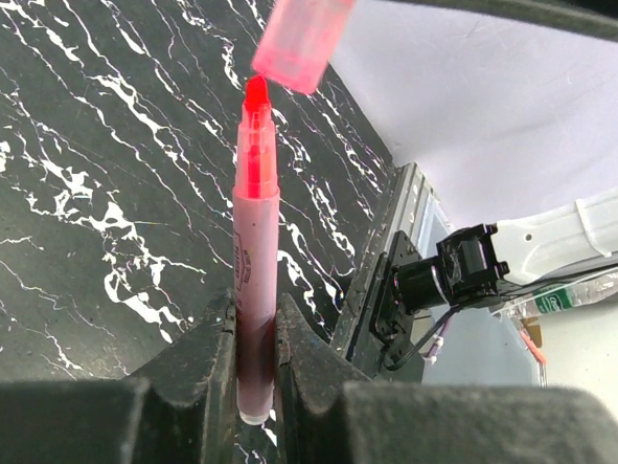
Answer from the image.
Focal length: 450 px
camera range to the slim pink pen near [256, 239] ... 10.9 centimetres
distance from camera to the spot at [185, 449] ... 5.0 centimetres
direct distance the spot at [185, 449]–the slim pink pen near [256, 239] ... 6.3 centimetres
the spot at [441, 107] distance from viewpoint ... 74.3 centimetres
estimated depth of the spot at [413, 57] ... 70.7 centimetres
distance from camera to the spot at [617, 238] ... 45.2 centimetres
